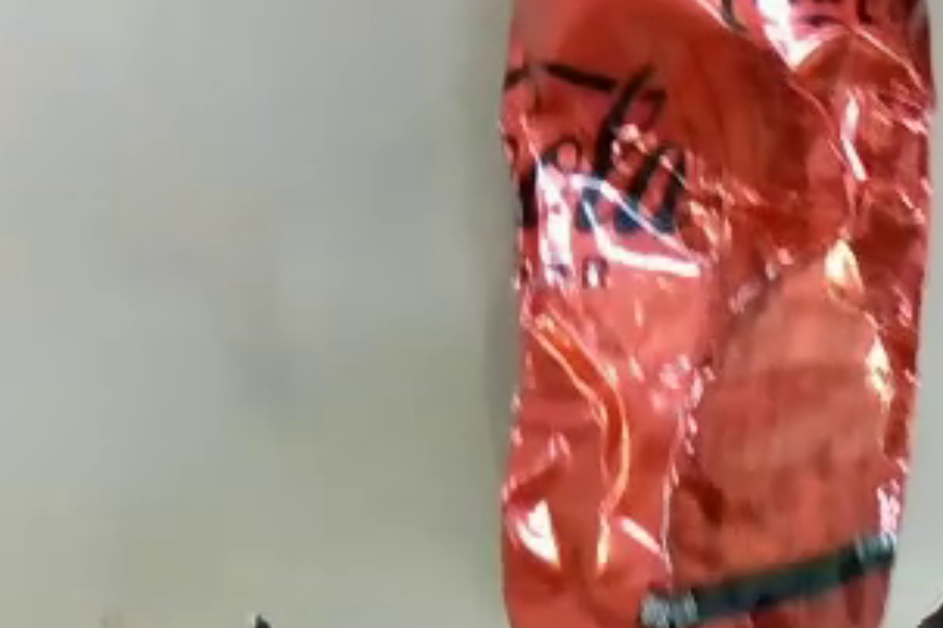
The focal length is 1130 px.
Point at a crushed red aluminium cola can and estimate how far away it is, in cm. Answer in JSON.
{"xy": [720, 41], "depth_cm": 12.6}
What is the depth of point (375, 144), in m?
0.169
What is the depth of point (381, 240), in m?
0.173
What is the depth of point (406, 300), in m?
0.176
